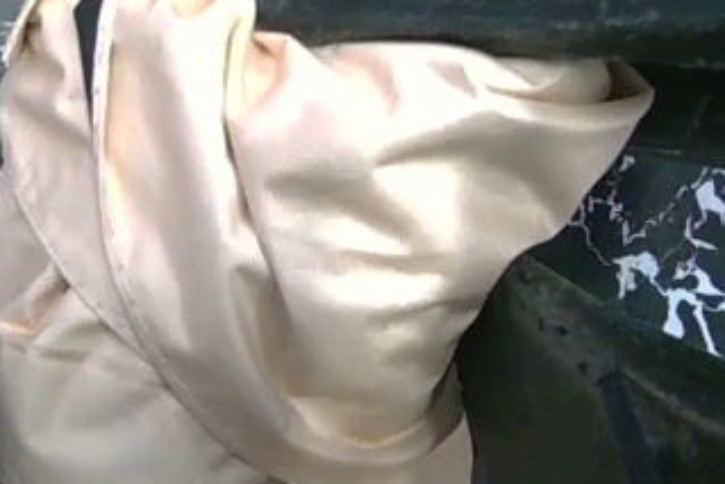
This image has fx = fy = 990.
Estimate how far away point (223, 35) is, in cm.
10.9
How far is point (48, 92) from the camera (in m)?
0.12
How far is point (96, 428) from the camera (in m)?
0.11
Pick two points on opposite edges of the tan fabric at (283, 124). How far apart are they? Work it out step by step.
Physical span ≈ 7.0 cm
Edge pixels: (4, 82), (600, 172)
Span in pixels = √((600 - 4)² + (172 - 82)²) = 603 px
